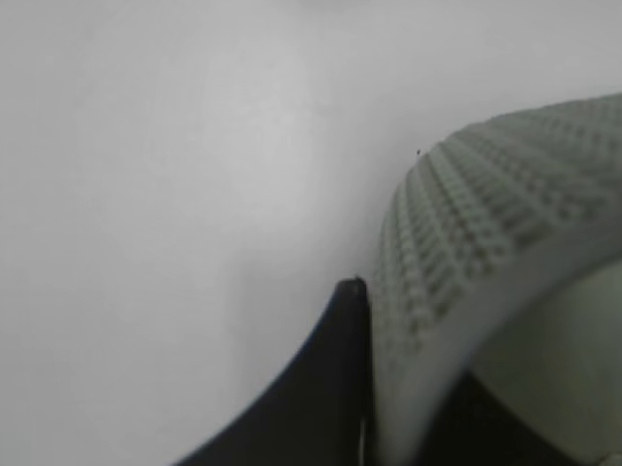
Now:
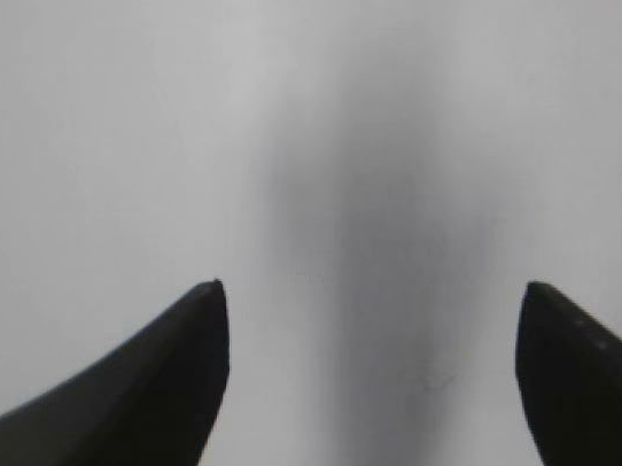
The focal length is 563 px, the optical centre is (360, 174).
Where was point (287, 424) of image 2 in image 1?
out of view
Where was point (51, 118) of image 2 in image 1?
out of view
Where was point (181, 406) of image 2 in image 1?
on the gripper
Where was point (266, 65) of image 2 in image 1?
out of view
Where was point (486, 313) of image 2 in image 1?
out of view
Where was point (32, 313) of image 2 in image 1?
out of view
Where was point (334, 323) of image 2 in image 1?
out of view
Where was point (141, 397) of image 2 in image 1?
on the gripper
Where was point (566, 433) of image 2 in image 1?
on the gripper
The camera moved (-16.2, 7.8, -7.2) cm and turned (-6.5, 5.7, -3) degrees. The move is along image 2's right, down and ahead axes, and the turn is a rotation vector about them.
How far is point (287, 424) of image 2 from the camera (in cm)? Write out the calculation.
Match in image 1: out of view, so can't triangulate
Estimated depth ~ 33.0 cm
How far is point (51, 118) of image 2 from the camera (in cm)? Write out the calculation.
Match in image 1: out of view, so can't triangulate
Estimated depth ~ 28.4 cm
